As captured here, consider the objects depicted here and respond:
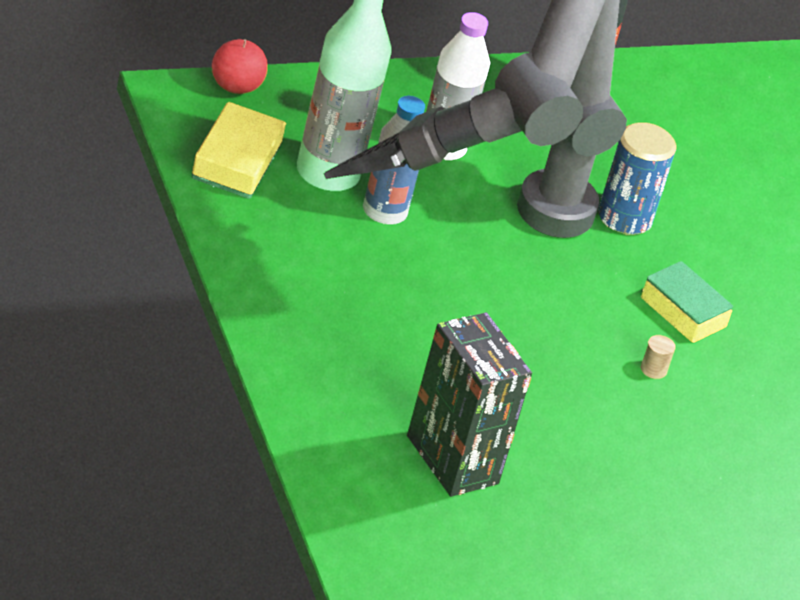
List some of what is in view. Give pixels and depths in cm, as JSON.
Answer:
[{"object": "cylinder", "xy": [657, 357], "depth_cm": 404.8}, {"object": "can", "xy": [636, 178], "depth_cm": 418.8}]

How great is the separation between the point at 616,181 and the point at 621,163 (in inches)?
1.06

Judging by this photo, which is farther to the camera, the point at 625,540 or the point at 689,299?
the point at 689,299

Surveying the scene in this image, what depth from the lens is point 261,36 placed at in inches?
227.56

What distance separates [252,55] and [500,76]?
44.5cm

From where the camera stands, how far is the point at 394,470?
387.7 cm

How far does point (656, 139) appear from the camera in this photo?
165.05 inches

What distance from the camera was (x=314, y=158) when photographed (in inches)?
164.63

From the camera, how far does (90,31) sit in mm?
5705

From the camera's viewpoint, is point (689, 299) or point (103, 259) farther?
point (103, 259)

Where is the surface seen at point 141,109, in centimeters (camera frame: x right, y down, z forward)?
(-30.2, -22.3, 424.6)

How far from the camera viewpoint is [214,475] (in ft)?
16.479

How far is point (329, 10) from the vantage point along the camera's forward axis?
5866 mm

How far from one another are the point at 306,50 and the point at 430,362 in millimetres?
1998

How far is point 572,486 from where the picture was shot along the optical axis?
3.912m

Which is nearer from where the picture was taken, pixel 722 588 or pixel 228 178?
pixel 722 588

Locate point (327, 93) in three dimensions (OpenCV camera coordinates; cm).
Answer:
(-8.2, -23.4, 412.0)

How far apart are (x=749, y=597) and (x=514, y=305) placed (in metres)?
0.479
